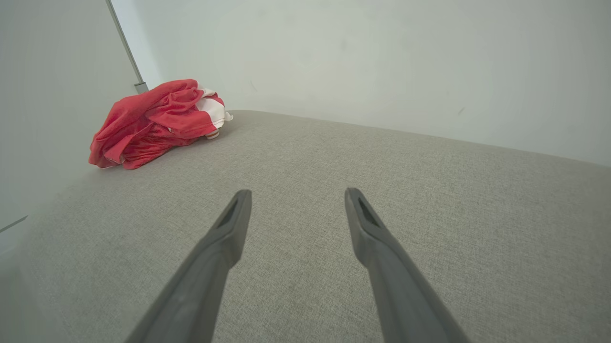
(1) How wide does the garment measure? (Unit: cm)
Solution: 10.0 centimetres.
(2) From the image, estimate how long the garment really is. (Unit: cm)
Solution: 23.3 centimetres.
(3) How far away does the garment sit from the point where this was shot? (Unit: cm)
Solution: 38.1 centimetres.
